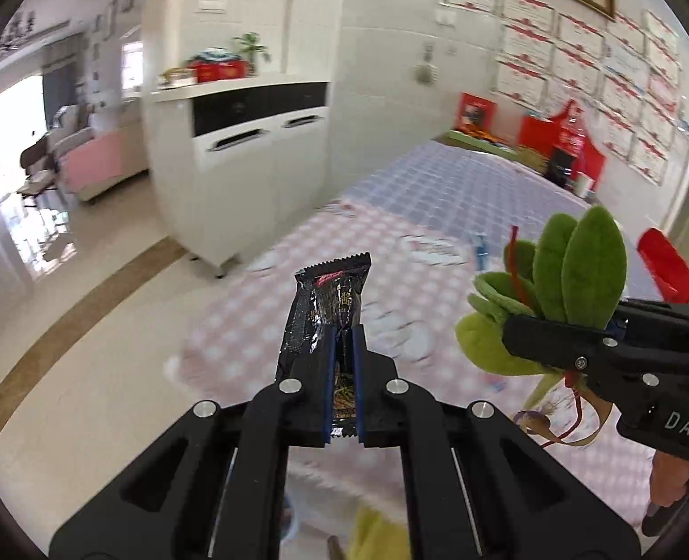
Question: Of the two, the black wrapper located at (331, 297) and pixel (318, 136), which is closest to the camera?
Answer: black wrapper located at (331, 297)

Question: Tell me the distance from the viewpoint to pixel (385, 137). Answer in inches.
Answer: 52.4

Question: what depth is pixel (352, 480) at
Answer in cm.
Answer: 14.9

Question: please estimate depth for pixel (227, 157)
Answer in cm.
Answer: 93.8

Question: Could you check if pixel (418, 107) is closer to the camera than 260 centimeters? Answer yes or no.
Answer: yes

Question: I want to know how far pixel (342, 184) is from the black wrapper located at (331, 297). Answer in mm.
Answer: 1617

